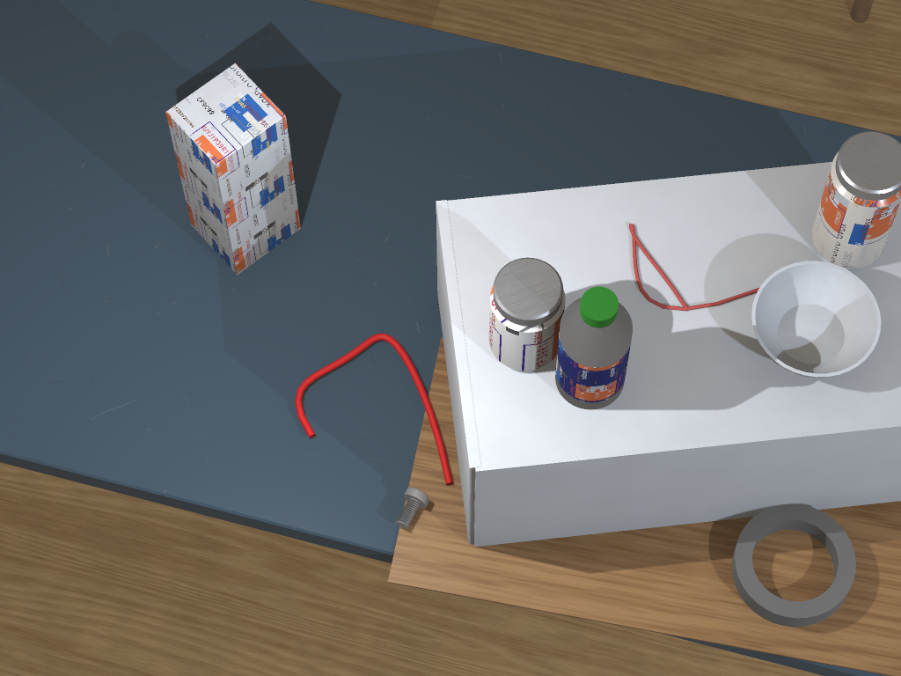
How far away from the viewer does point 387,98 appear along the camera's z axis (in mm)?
2211

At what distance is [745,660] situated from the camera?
2937 millimetres

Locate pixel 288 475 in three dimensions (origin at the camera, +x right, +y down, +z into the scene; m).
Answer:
(-0.148, 0.126, 2.039)

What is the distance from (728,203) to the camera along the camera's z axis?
195.1cm

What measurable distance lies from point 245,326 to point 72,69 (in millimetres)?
339

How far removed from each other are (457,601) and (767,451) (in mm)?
1152

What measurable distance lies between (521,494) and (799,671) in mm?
1143

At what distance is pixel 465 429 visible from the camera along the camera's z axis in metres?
1.860

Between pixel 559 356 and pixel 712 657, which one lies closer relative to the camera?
pixel 559 356

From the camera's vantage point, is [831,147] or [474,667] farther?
[474,667]

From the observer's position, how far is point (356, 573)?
9.810 feet

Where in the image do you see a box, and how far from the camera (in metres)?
(235, 167), 1.966 metres

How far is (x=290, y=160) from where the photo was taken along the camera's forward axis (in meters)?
2.029

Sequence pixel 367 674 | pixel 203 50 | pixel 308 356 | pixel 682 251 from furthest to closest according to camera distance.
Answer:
pixel 367 674, pixel 203 50, pixel 308 356, pixel 682 251

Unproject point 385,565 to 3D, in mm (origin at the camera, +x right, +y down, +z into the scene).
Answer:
(-87, 305, 2995)

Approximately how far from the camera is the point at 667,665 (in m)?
2.934

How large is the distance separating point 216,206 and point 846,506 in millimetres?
631

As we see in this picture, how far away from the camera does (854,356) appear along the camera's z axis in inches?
73.59
